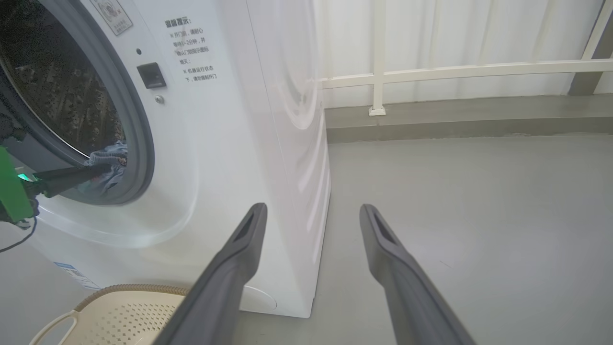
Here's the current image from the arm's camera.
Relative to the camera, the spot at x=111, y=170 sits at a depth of 36.6 centimetres.
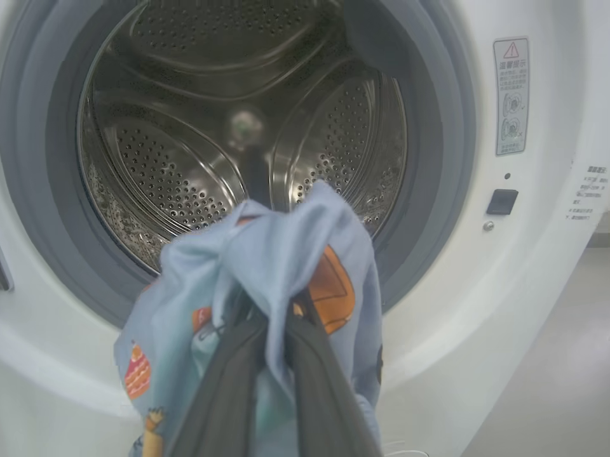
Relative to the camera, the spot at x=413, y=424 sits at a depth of 36.8 centimetres.
